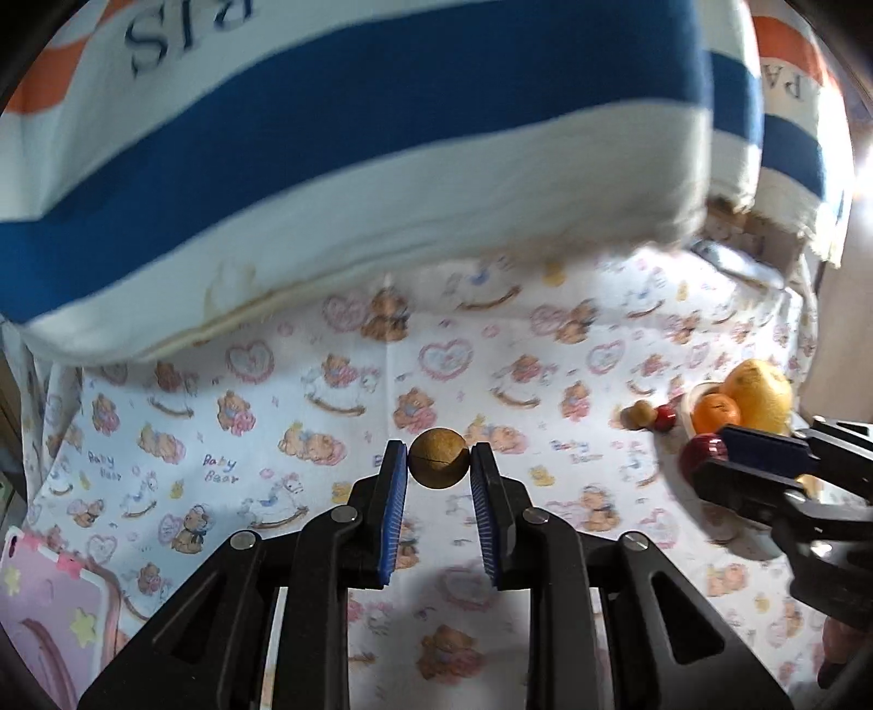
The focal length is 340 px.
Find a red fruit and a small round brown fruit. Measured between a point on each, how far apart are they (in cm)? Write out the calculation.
Red fruit: at (701, 454), depth ≈ 10.6 cm
Small round brown fruit: at (440, 459), depth ≈ 11.7 cm
Gap across the image ≈ 11.2 cm
Depth gap = 11.7 - 10.6 = 1.1 cm
Distance = √(gap across the image² + depth gap²) = √(11.2² + 1.1²) = 11.3 cm
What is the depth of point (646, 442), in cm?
23.9
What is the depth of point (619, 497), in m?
0.20
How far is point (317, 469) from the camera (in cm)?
20.7
